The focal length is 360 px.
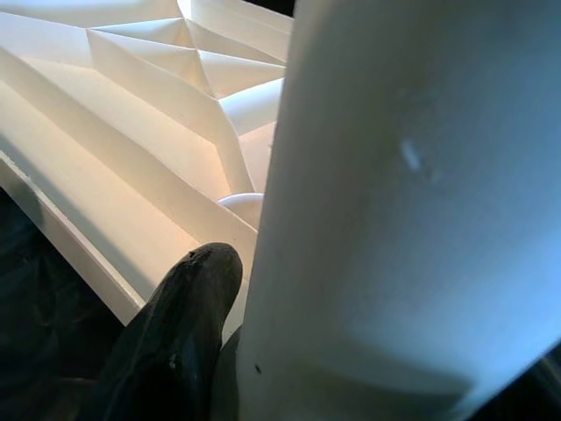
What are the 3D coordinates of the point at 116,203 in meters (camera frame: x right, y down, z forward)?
(-0.079, -0.001, 0.170)

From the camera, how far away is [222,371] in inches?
2.58

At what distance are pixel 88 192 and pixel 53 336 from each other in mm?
66

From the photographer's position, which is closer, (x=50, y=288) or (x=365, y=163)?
(x=365, y=163)

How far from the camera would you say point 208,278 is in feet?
0.241

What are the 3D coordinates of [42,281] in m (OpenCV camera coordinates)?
(-0.104, 0.034, 0.154)

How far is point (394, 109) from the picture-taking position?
47 millimetres

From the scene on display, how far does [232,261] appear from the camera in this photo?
8.9cm

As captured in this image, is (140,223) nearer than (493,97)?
No

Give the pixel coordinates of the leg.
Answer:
(404, 201)

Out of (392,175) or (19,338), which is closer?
(392,175)

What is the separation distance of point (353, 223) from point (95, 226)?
5.58 inches

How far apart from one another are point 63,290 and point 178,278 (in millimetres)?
112

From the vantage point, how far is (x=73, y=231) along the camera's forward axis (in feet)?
0.489

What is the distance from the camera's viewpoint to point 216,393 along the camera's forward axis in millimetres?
63

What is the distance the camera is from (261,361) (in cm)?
6.2

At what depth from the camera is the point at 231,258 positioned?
90 mm

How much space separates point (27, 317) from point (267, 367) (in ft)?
0.441
